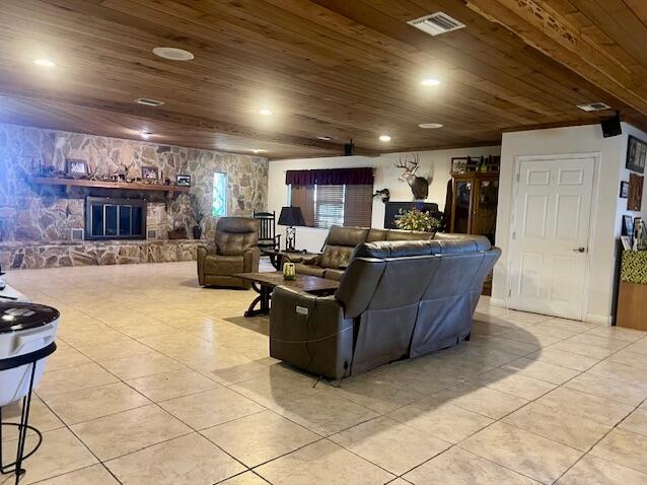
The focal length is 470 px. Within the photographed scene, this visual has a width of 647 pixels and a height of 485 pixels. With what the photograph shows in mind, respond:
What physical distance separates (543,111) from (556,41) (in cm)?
235

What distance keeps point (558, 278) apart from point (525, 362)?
2.10m

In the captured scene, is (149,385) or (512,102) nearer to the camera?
(149,385)

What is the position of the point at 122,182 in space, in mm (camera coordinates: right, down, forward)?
(-3692, -1107, 8680)

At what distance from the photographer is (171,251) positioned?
939 cm

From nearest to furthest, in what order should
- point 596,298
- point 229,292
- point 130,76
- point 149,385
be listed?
point 149,385, point 130,76, point 596,298, point 229,292

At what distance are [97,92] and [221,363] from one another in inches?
126

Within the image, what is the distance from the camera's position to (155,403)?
2850mm

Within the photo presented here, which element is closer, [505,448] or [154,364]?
[505,448]

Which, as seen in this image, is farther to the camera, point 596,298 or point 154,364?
point 596,298

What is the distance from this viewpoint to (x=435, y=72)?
12.0 ft

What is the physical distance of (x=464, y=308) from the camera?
4223 mm

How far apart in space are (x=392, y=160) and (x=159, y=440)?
711cm

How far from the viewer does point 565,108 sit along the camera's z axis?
4703 millimetres

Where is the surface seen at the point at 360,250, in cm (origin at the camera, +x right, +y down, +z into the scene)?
(24, 5, 301)

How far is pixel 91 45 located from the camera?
11.0 feet

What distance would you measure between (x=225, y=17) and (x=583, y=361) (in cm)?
379

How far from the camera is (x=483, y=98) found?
445cm

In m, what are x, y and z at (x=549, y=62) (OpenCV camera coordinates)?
(1.61, -1.29, 3.38)

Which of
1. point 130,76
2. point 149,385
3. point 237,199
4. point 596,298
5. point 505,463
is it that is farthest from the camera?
point 237,199

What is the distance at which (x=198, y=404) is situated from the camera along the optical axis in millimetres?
2857

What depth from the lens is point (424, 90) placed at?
425 cm

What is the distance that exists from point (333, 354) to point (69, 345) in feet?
7.49
